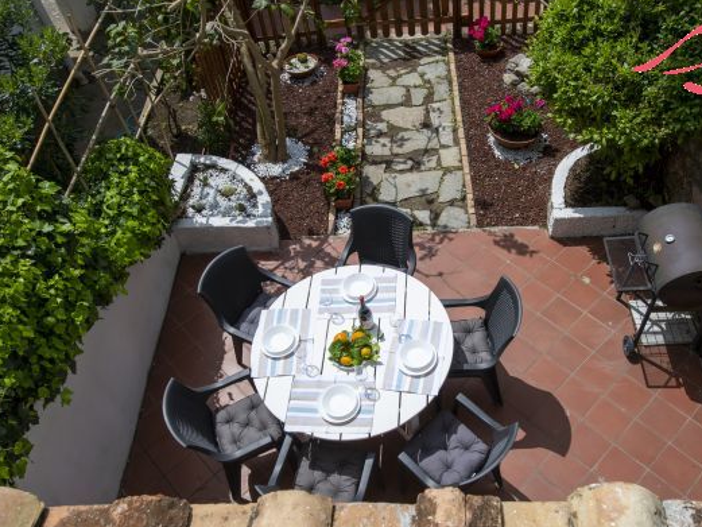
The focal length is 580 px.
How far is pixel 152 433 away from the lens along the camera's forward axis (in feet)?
17.9

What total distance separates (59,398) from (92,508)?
285cm

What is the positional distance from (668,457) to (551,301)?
1.78 metres

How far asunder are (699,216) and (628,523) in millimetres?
3745

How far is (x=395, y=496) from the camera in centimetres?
478

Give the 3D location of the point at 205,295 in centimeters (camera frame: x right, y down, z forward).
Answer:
(-124, 28, 503)

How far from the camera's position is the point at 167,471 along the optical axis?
5188 millimetres

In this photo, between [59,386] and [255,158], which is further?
[255,158]

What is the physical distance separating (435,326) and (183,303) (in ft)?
9.96

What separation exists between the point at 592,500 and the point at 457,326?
3.33m

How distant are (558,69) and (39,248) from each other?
4.77 metres

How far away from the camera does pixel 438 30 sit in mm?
9070

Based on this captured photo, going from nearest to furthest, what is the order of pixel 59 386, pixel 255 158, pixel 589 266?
pixel 59 386 < pixel 589 266 < pixel 255 158

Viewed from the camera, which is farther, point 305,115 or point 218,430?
point 305,115

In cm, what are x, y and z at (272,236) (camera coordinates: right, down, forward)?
(-86, -30, 649)

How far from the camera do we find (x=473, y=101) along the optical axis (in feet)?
25.9

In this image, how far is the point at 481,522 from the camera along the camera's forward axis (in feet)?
5.95

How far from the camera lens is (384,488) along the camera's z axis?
4.83 metres

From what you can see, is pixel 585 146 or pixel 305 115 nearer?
pixel 585 146

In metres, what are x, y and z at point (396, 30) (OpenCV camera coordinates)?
(0.72, -3.65, 9.05)

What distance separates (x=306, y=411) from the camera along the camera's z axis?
4.32m

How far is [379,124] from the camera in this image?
26.0 feet

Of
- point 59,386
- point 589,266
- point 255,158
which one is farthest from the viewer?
point 255,158
